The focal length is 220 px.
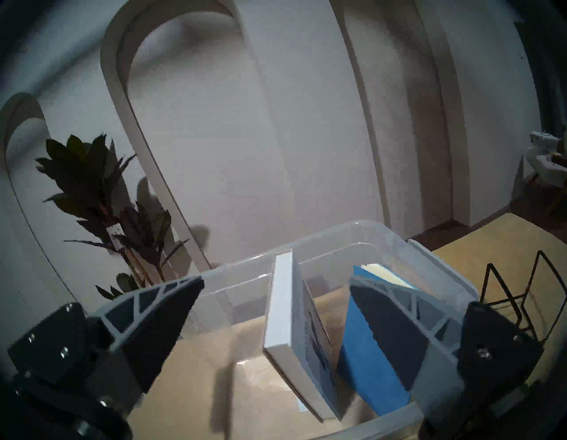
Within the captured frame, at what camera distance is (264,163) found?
1384 millimetres

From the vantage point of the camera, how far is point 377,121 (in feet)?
4.598

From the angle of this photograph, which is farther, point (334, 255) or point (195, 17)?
point (195, 17)

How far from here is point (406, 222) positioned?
67.07 inches

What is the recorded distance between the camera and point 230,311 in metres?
0.402

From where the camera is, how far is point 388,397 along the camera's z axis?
248 mm

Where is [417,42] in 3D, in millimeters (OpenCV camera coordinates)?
(976, -1240, 1230)

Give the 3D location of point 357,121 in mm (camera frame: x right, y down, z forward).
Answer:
(456, -559, 1199)

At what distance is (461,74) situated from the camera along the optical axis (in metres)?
1.151

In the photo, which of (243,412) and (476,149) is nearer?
(243,412)

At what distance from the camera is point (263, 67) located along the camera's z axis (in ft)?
3.436

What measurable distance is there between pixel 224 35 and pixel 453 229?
2.182m

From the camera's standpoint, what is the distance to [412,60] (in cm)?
127.5

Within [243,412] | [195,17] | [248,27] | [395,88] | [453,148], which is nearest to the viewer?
[243,412]

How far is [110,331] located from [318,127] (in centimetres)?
128.5

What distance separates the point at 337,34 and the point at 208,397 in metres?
1.568

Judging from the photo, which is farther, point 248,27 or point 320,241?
point 248,27

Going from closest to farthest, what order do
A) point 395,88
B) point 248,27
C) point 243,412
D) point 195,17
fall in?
point 243,412, point 248,27, point 195,17, point 395,88

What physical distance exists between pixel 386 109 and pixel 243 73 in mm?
973

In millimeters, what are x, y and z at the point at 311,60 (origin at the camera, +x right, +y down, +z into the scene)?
(171, -839, 1059)

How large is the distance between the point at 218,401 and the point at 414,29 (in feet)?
7.110

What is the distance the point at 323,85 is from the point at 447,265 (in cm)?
116.8

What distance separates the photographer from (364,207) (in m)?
1.390
